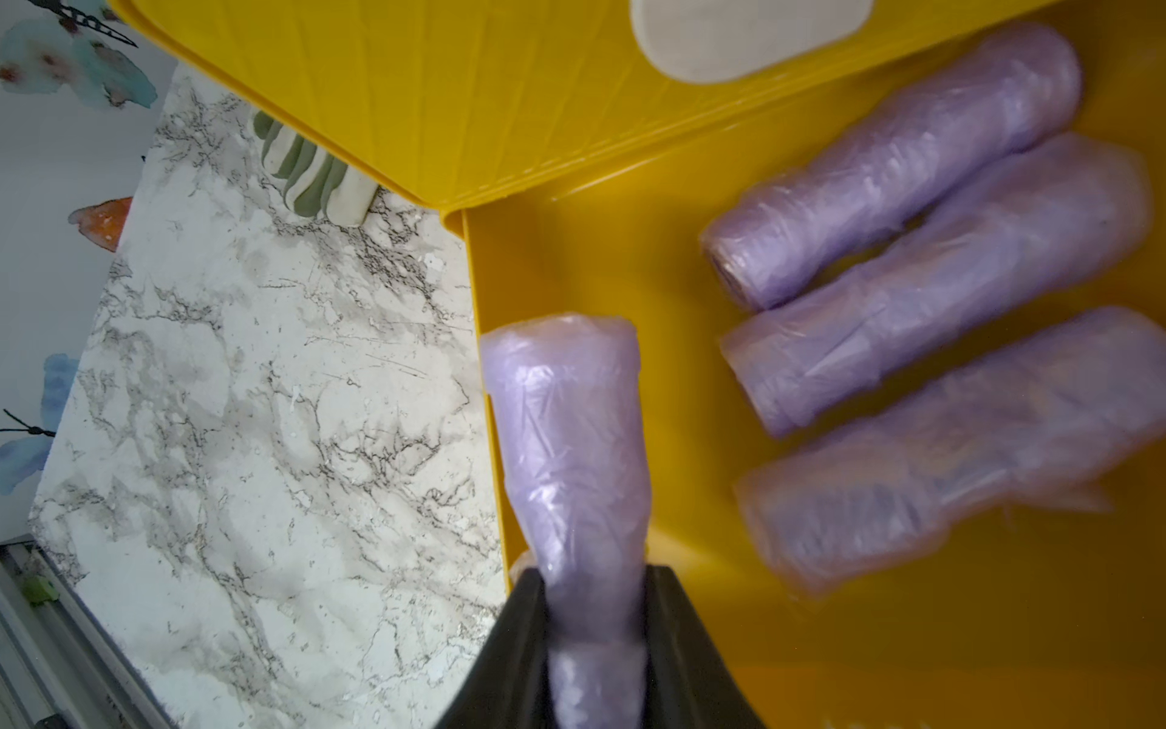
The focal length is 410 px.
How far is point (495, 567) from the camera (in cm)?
18.9
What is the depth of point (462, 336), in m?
0.21
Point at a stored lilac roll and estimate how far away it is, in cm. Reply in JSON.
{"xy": [978, 112], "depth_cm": 11.2}
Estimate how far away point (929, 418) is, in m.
0.11
